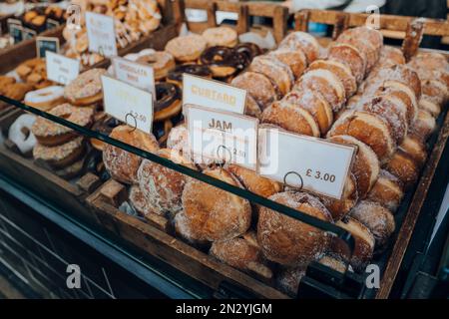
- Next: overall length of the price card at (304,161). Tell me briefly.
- The overall length of the price card at (304,161) works out to 10.1 cm.
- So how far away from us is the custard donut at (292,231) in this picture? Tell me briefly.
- The z-distance from the camera to the custard donut at (292,231) is 56.4 cm.
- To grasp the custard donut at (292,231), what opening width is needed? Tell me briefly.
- The real-world width of the custard donut at (292,231) is close to 8.7 cm.
